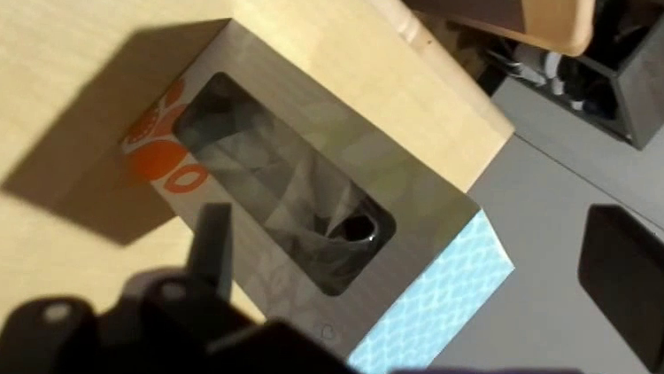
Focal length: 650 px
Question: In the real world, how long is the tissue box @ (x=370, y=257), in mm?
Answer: 248mm

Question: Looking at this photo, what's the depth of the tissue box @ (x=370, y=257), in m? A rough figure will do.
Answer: 0.34m

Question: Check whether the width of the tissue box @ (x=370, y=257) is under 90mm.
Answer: nope

